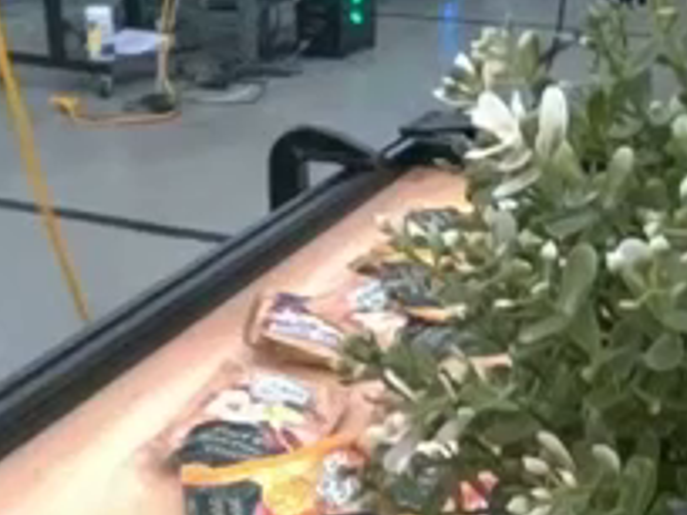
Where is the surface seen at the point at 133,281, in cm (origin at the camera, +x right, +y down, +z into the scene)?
(-50.1, 6.1, 265.7)

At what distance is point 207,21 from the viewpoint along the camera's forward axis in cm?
424.7

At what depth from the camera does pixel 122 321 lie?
0.53m

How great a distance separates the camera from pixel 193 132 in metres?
3.76

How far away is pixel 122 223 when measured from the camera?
3021 millimetres

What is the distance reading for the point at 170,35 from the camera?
13.183ft

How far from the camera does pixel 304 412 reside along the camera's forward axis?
45.9 cm

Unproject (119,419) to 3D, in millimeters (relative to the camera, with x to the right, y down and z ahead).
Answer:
(-97, 71, 476)

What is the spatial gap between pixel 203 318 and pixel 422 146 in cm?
27.2

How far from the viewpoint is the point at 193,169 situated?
3.39m

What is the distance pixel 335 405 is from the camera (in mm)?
467

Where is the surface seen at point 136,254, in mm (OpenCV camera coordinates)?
(-521, -3, 2816)

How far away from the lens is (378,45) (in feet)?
15.95

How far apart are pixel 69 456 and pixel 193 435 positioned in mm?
53
